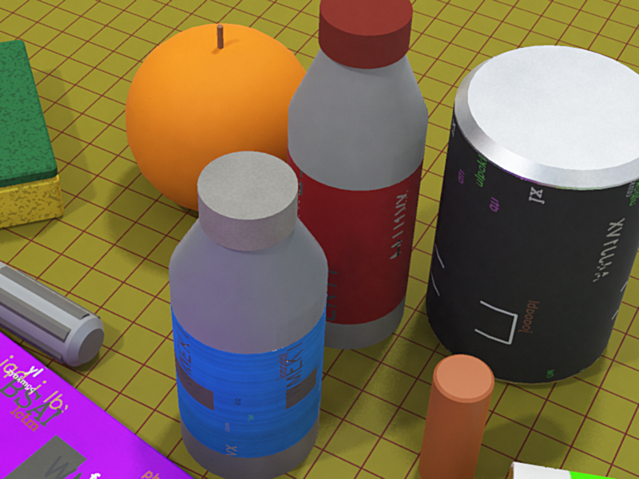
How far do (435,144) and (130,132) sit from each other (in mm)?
147

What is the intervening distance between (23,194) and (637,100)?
24.9 centimetres

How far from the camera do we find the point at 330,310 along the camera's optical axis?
46.1 centimetres

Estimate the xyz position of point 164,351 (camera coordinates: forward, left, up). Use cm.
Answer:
(47.2, 6.0, -4.3)

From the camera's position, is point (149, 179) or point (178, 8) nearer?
point (149, 179)

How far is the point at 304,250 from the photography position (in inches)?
14.87

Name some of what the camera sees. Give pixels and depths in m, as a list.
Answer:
- bottle [248, 321]: 0.372 m

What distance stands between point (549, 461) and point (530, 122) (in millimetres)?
126

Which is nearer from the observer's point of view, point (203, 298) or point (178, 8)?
point (203, 298)

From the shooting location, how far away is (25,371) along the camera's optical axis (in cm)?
43.1

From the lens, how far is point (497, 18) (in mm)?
635

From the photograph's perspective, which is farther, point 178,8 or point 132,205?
point 178,8

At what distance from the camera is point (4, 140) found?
51.1 centimetres

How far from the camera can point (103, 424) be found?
416mm

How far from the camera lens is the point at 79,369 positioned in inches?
18.28

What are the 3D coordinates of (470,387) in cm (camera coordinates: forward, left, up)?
(39.6, -4.9, -4.8)

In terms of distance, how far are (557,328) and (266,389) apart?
0.371 ft

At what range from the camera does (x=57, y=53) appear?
60.2cm
